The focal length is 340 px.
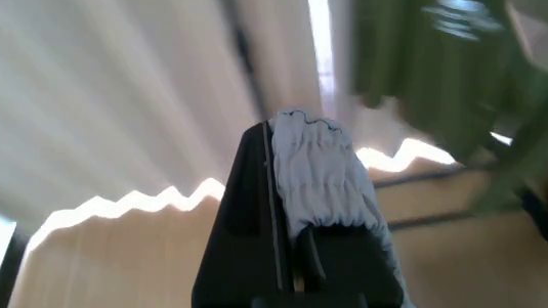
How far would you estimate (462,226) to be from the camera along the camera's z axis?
114.9 centimetres

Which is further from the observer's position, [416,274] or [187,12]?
[416,274]

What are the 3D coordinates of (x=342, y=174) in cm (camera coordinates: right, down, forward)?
(1.8, 0.5, 9.4)

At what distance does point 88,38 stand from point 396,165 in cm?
109.6

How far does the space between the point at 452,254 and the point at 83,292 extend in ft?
4.463

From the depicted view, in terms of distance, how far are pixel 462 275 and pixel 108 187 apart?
1.266m

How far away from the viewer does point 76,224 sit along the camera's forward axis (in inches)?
58.31

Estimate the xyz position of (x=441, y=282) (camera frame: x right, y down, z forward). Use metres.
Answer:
(0.512, 0.396, 1.076)

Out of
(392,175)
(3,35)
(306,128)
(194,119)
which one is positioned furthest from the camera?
(392,175)

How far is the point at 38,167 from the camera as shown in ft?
3.677

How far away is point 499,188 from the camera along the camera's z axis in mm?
728

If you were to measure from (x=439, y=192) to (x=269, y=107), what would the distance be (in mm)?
673

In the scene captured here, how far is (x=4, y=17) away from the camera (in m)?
0.658

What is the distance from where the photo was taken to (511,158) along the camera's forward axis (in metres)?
0.664

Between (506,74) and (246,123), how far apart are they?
72.0 centimetres

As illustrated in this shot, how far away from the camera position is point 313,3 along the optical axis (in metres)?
0.727

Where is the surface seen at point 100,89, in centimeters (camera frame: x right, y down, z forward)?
(-45.7, -17.1, 85.8)

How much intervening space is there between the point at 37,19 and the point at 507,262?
1.406 metres

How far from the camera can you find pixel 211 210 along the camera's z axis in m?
1.371

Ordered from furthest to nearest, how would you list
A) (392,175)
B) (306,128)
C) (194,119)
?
(392,175) > (194,119) > (306,128)

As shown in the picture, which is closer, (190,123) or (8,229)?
(190,123)

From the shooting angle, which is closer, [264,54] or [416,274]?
[264,54]

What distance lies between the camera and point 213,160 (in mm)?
1208
